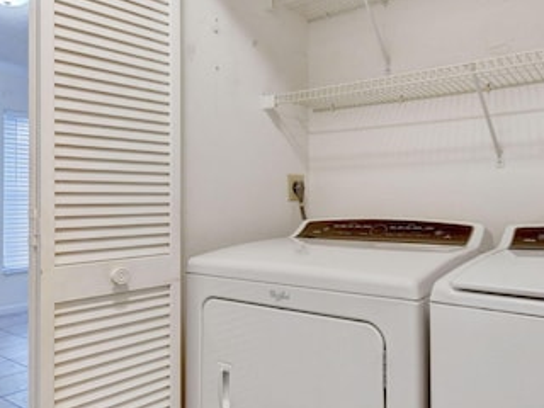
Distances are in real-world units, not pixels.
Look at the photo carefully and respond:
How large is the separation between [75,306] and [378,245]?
0.95m

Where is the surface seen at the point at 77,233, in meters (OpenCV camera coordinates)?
(-0.51, 0.08, 1.25)

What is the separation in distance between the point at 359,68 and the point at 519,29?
70 centimetres

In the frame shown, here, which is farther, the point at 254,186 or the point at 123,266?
the point at 254,186

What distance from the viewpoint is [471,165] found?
175 centimetres

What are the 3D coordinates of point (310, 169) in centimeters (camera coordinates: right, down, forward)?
(20, -18, 224)

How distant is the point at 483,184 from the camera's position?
172 cm

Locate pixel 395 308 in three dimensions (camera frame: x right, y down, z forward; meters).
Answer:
(0.30, 0.25, 1.07)

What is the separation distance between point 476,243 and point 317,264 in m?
0.57

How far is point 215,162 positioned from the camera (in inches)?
69.7

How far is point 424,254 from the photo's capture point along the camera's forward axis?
135cm

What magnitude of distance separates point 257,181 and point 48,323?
1.00m

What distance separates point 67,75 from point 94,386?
0.84 m

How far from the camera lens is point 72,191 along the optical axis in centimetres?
124

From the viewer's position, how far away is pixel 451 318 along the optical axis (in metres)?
1.01

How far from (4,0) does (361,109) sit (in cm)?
268

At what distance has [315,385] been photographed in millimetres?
1211

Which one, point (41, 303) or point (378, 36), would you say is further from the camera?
point (378, 36)

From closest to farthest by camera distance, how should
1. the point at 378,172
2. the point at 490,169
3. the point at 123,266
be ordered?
1. the point at 123,266
2. the point at 490,169
3. the point at 378,172

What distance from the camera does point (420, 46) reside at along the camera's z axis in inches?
74.3

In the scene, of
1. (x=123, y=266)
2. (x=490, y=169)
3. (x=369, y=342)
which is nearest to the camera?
(x=369, y=342)

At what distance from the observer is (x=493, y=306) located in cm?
96
